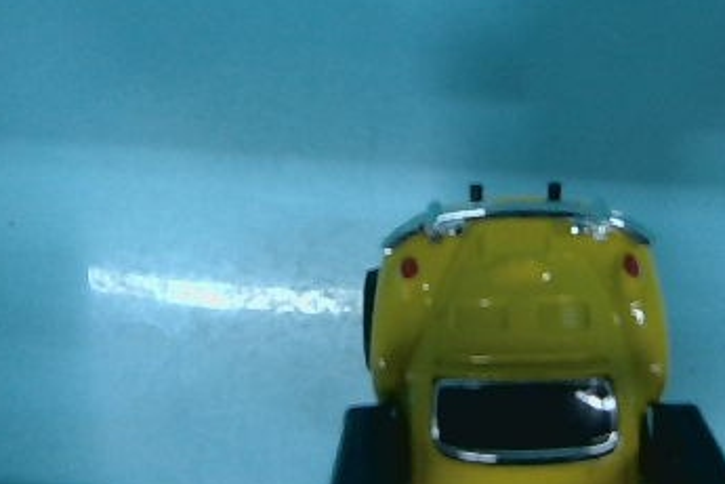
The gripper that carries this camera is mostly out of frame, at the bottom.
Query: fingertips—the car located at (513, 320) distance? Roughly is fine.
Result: 3 cm
